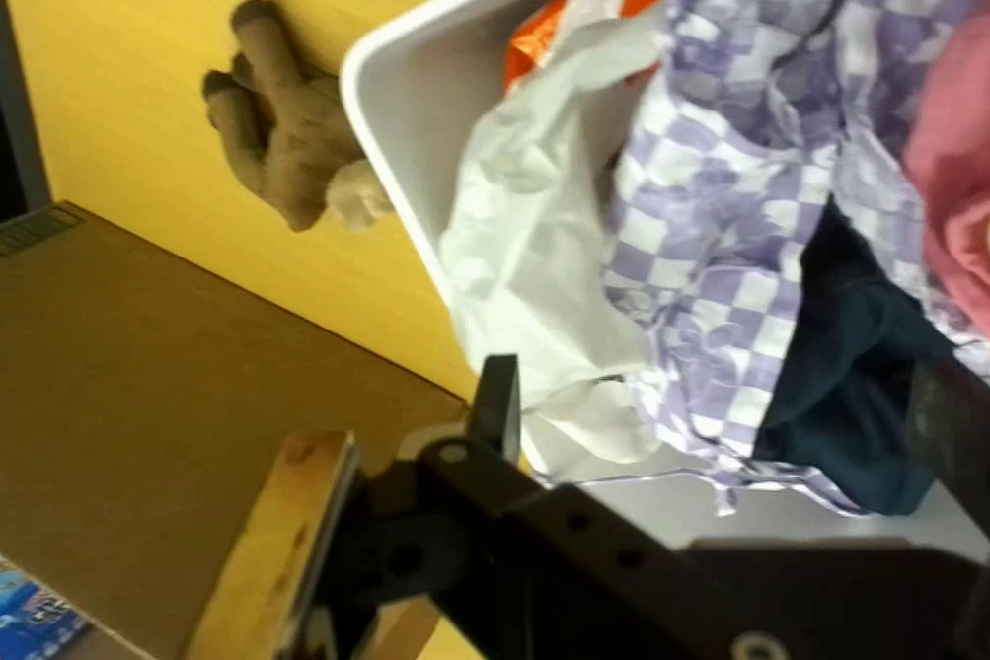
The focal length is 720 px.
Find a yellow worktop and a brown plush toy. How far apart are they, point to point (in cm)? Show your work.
Yellow worktop: at (109, 59), depth ~ 57.0 cm
Brown plush toy: at (300, 141), depth ~ 43.5 cm
Difference in the image plane ~ 22.6 cm
Depth difference = 57.0 - 43.5 = 13.5 cm
Total distance = sqrt(difference in the image plane**2 + depth difference**2) = sqrt(22.6**2 + 13.5**2) = 26.3 cm
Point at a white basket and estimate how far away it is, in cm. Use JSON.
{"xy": [418, 97], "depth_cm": 29.4}
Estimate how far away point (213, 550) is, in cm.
45.1
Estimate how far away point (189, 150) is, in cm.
58.5
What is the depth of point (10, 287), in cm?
57.9
